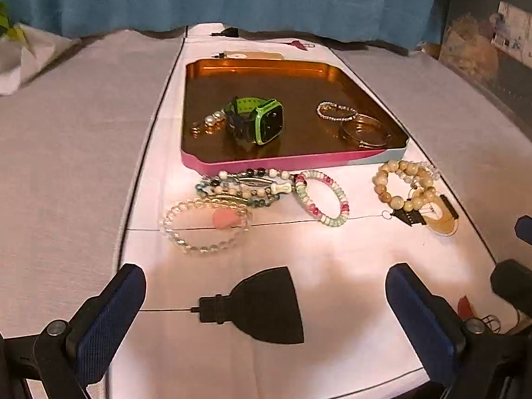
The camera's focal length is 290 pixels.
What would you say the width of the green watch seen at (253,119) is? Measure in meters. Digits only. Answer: 0.059
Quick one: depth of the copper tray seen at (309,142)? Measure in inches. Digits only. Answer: 12.2
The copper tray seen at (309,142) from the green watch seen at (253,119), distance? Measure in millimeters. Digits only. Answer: 74
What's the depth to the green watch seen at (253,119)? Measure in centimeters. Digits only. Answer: 27.0
